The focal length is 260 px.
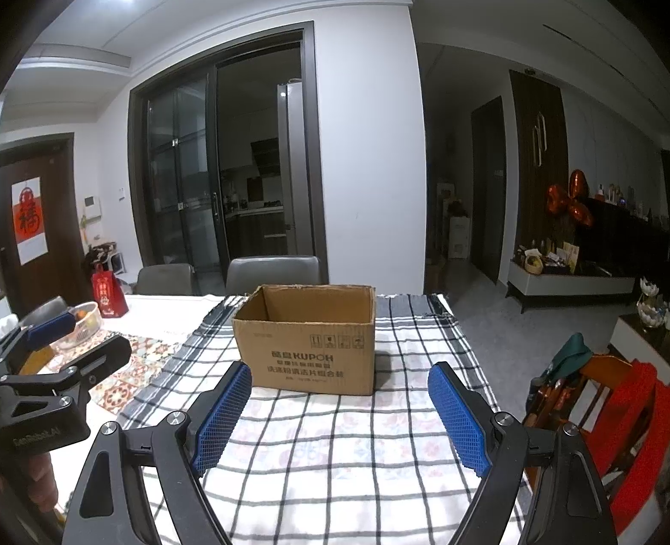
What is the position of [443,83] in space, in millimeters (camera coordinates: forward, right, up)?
(2619, 1406, 2535)

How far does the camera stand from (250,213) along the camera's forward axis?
3.582m

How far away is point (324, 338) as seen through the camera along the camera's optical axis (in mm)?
387

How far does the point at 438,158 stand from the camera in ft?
11.257

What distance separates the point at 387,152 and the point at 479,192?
224.3 centimetres

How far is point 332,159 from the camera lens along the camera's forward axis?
1404 mm

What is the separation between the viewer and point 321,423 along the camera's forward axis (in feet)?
1.223

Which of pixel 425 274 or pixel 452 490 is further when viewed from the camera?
pixel 425 274

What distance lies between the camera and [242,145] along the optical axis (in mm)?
3410

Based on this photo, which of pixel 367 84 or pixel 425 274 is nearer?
pixel 367 84

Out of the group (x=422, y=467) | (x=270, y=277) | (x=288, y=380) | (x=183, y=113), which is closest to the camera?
(x=422, y=467)

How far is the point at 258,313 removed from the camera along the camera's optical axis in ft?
1.691

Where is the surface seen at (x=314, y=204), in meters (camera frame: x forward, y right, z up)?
(1.510, -0.120, 0.399)

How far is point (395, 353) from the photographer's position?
0.535 metres

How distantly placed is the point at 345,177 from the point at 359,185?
0.299 feet

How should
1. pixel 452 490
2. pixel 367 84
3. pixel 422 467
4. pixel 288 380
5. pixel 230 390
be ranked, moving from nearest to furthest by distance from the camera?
1. pixel 230 390
2. pixel 452 490
3. pixel 422 467
4. pixel 288 380
5. pixel 367 84

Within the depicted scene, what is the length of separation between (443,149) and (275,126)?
2433mm

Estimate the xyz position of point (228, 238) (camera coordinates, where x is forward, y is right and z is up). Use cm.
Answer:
(179.9, -77.5, 25.6)

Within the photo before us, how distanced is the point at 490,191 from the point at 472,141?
822 millimetres

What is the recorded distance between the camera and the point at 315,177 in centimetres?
145.3

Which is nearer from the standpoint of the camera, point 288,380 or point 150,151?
point 288,380

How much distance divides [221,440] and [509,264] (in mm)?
2849

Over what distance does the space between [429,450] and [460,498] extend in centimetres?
9.4
